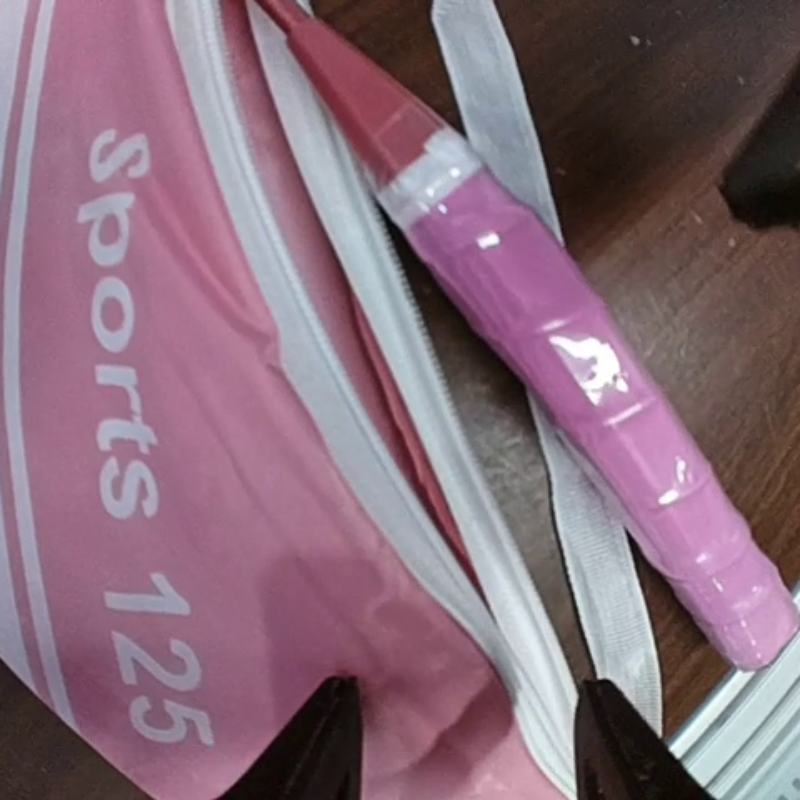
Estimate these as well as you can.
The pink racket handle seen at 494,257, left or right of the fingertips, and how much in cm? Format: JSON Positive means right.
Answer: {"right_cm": 0.5}
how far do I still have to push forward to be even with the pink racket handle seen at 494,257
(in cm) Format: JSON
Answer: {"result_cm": 4.5}
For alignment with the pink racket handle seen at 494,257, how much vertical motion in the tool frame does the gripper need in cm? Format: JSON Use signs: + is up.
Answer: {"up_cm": 7.1}
